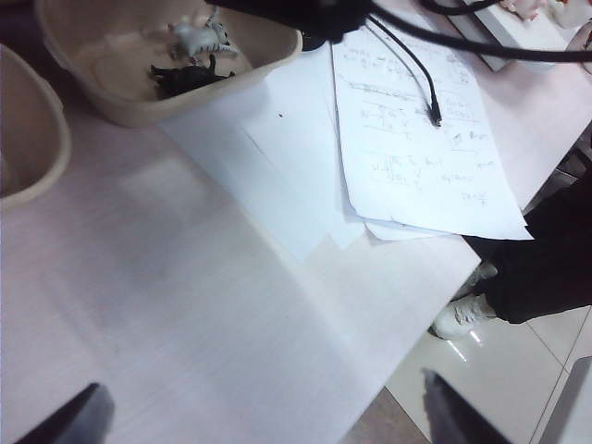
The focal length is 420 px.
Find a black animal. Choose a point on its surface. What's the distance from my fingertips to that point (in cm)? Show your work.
Where the fingertips would meet: at (262, 391), depth: about 9.5 cm
Black animal: at (176, 82), depth: about 32.9 cm
Ahead = object depth - fingertip depth = 32.9 - 9.5 = 23.4 cm
Right of the fingertips: about -9.0 cm
Down from the fingertips: about -14.7 cm
Distance = sqrt(ahead^2 + right^2 + down^2) = sqrt(23.4^2 + (-9.0)^2 + (-14.7)^2) = 29.1 cm
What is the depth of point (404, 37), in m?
0.51
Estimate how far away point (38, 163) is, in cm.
25.9
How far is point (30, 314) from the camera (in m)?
0.23
